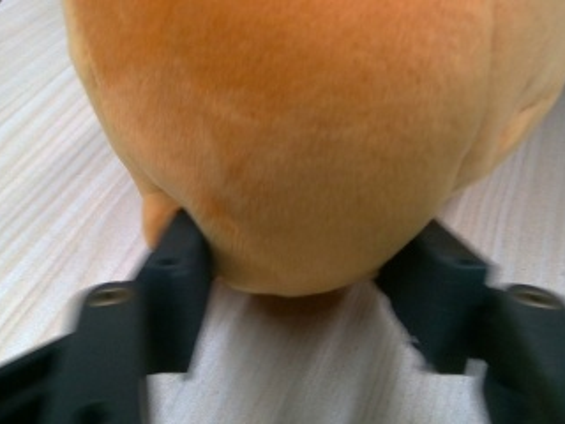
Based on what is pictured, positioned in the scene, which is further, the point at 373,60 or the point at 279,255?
the point at 279,255

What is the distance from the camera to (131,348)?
54 mm

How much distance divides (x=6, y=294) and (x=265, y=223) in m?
0.113

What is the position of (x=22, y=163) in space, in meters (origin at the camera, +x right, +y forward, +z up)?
(-0.120, 0.171, 0.022)

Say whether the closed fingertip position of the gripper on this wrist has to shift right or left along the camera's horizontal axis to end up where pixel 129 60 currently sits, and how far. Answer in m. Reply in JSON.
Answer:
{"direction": "left", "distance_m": 0.032}

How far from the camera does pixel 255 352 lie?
11.2 cm

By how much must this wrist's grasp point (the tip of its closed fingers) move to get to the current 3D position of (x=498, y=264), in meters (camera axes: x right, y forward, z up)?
(0.062, 0.007, -0.009)

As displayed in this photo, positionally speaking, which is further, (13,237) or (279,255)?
(13,237)

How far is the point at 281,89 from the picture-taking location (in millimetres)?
61

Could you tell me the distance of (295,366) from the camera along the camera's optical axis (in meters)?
0.108

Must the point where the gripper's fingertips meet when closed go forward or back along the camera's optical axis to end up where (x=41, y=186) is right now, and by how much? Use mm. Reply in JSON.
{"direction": "forward", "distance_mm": 47}

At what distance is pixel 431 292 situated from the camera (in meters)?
0.076

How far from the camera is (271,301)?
0.395 ft

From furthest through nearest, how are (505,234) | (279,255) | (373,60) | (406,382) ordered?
(505,234) > (406,382) > (279,255) > (373,60)

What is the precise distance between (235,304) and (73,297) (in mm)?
57

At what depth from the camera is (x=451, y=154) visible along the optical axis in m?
0.067

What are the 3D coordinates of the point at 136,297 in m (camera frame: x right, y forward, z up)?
(-0.025, 0.066, -0.015)

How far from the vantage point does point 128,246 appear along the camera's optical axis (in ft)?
0.452

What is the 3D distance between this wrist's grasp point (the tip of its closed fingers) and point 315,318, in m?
0.025

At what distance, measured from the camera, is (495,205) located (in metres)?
0.133

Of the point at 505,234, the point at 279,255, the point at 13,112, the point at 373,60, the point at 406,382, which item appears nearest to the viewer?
the point at 373,60

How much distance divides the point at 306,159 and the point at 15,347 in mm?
113

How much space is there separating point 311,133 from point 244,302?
0.241ft

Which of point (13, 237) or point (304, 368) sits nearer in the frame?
point (304, 368)

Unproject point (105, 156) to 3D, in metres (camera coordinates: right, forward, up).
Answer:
(-0.079, 0.167, 0.025)

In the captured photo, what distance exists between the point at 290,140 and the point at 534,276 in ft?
0.317
